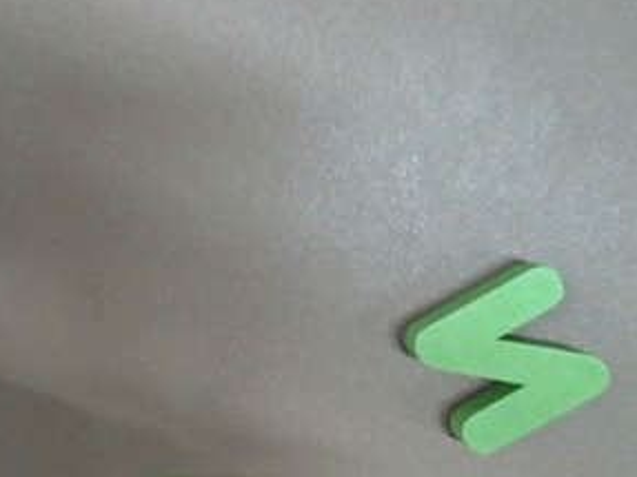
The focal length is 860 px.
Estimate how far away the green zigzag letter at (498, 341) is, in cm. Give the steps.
Actual size ≈ 3.1 cm
Edge pixels: (468, 286), (543, 425)
Size in the image = √((543 - 468)² + (425 - 286)²) = 158 px
Distance = focal length × actual size / size in the image = 860 × 3.1 / 158 = 16.9 cm
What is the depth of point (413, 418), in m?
0.176
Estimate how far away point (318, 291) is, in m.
0.173
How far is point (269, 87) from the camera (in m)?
0.168
